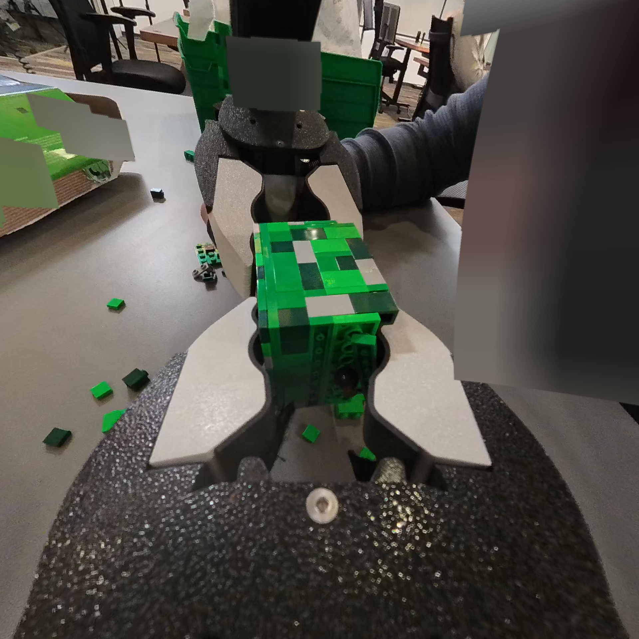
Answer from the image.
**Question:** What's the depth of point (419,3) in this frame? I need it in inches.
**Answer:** 160.1 inches

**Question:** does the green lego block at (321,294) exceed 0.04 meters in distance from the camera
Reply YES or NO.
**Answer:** YES

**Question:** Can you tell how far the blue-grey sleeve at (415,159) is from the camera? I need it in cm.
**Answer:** 32.0 centimeters

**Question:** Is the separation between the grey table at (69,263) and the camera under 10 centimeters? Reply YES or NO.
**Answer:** NO

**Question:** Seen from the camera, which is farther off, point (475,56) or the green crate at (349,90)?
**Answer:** point (475,56)

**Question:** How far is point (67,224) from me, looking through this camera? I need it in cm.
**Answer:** 25.2 centimeters

